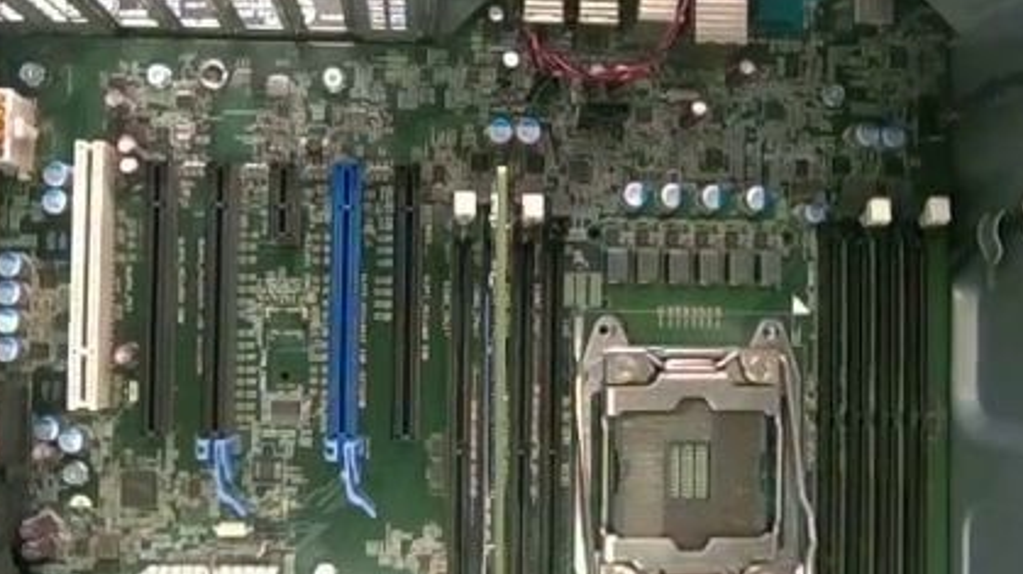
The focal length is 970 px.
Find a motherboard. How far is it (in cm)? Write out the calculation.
Pixel: (399, 343)
Edges: (37, 416), (943, 396)
Apparent size = √((943 − 37)² + (416 − 396)²) = 906 px
Actual size ≈ 30.5 cm
Distance = focal length × actual size ÷ apparent size = 970 × 30.5 ÷ 906 = 32.7 cm
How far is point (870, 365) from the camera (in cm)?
32.9
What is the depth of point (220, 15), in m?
0.305
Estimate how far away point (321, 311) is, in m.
0.323
